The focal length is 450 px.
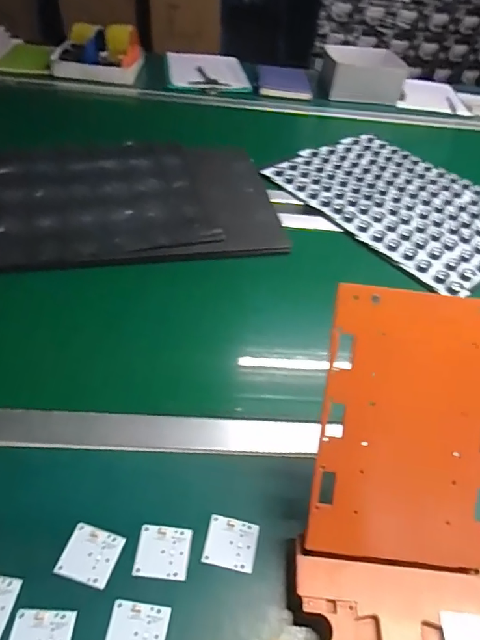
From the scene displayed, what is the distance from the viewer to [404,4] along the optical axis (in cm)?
211.9

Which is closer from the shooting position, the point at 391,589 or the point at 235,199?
the point at 391,589

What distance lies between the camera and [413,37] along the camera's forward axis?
7.408 ft

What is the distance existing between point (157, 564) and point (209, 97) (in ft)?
3.762

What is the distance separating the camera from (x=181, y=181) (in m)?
0.849

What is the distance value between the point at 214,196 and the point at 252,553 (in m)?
0.609

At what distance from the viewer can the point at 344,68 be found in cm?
121.4

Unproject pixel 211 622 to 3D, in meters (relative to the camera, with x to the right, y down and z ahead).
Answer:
(-0.031, 0.326, 0.489)

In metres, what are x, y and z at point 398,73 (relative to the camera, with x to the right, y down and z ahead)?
(0.431, -0.670, 1.238)

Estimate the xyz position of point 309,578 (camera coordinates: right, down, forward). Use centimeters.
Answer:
(6.0, 22.2, 39.0)

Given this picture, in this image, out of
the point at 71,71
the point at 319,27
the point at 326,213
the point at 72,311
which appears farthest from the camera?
the point at 319,27

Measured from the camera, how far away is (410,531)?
15.51 inches

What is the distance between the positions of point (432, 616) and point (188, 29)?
8.563 ft

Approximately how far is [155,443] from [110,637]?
208mm

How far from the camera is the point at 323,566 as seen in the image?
0.396 meters

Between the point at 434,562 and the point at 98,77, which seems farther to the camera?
the point at 98,77

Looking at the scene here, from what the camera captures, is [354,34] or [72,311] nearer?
[72,311]

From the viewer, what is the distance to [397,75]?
1237mm

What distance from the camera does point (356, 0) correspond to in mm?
2092

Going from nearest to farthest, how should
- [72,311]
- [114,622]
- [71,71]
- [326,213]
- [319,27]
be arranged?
1. [114,622]
2. [72,311]
3. [326,213]
4. [71,71]
5. [319,27]

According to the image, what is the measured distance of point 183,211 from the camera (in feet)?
2.589

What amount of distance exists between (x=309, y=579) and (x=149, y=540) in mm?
151

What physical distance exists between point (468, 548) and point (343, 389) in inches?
6.91
